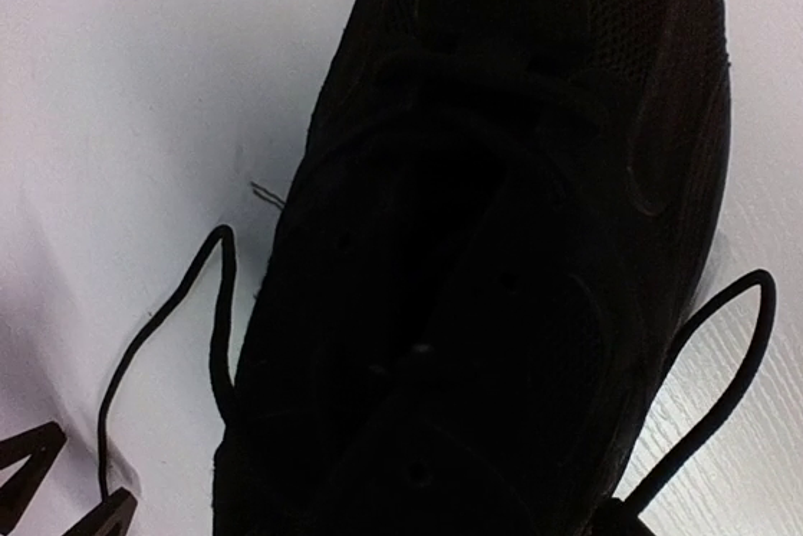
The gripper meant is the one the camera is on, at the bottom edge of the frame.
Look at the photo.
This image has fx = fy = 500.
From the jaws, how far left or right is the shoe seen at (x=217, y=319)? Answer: left by 3.5 in
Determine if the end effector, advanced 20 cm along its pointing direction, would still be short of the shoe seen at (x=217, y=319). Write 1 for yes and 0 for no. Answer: 0
